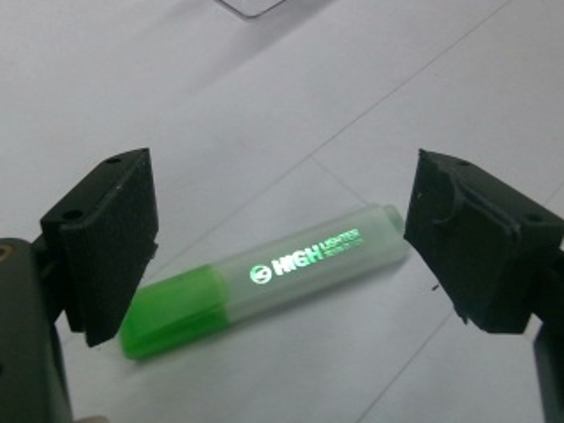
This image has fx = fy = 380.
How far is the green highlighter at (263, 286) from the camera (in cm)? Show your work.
Physical size: about 2.4 cm
Opposite edges: (250, 250), (272, 308)
Apparent size = sqrt((272 - 250)^2 + (308 - 250)^2) = 62 px
Distance = focal length * physical size / apparent size = 380 * 2.4 / 62 = 14.7 cm
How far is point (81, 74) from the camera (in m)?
0.22
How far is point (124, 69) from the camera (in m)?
0.22
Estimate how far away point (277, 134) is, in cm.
19.6
